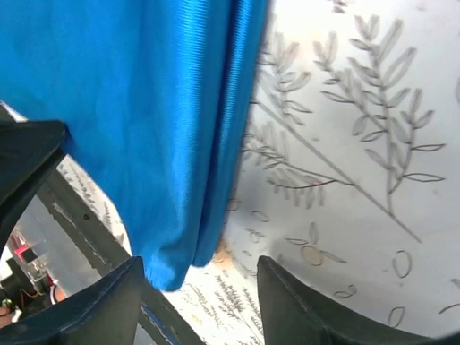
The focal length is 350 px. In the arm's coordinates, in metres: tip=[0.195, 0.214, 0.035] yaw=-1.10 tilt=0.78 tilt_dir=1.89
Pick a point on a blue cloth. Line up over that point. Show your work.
Blue cloth: pixel (147, 80)
Spot straight below the gripper: (238, 233)
Error right in the picture ≈ -0.046 m
Error up in the picture ≈ 0.060 m
Picture right, in the arm's axes = (cos(yaw), sin(yaw)) = (cos(-1.10), sin(-1.10)) = (0.454, -0.891)
Picture up, in the arm's axes = (-sin(yaw), cos(yaw)) = (0.891, 0.454)
Move = error right * picture right + error up * picture up = -0.046 * (0.454, -0.891) + 0.060 * (0.891, 0.454) = (0.033, 0.068) m
Target = tip + move = (0.195, 0.214) + (0.033, 0.068) = (0.228, 0.282) m
Distance to move = sqrt(0.033^2 + 0.068^2) = 0.076 m
Lined up before the move (within 0.02 m)? 0.076 >= 0.02, so no
